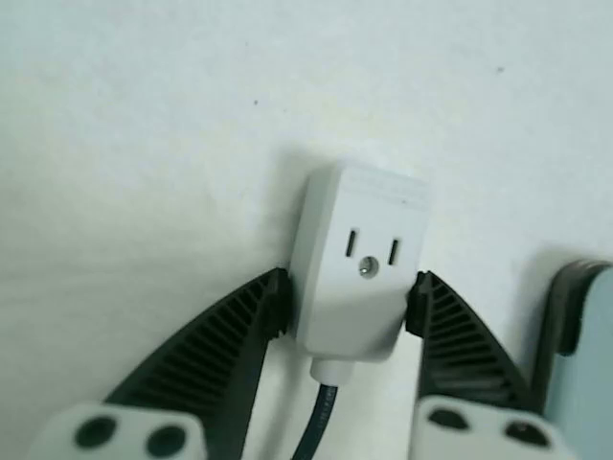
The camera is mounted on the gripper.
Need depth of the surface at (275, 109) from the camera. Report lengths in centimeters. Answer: It's about 14.1 centimeters away.
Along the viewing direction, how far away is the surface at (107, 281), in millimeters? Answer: Approximately 133 millimeters.
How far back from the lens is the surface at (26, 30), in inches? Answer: That's 4.7 inches.
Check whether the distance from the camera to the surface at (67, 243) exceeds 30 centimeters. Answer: Nope.
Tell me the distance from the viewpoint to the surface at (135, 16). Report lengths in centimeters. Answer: Its depth is about 12.7 centimeters.
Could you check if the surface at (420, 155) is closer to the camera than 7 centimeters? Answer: Nope.
